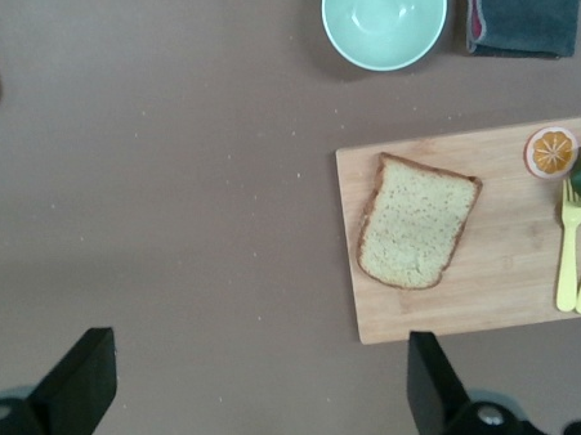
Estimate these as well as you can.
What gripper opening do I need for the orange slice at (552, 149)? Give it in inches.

Close to 2.2 inches.

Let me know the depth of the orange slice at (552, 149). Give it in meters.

About 0.535 meters from the camera.

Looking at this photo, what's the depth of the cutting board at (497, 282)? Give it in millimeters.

Close to 575 millimeters.

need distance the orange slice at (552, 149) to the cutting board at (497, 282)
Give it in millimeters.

164 millimeters or so.

